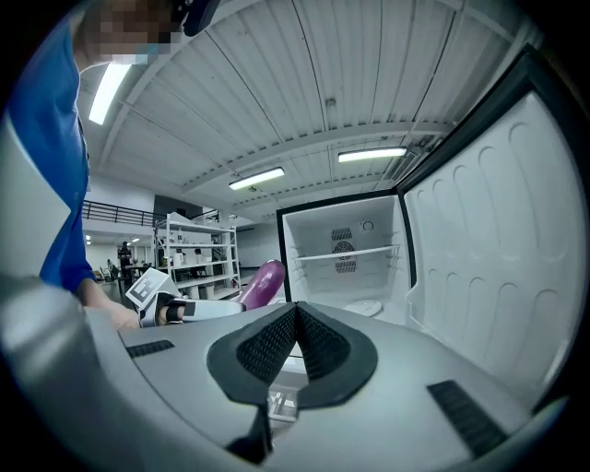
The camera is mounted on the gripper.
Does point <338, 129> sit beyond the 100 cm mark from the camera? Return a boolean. True
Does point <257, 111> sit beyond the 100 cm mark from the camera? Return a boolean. True
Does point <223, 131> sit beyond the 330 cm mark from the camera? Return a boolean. False
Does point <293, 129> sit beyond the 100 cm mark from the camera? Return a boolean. True
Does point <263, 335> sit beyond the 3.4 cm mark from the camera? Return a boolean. True
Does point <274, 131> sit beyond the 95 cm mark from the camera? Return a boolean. True
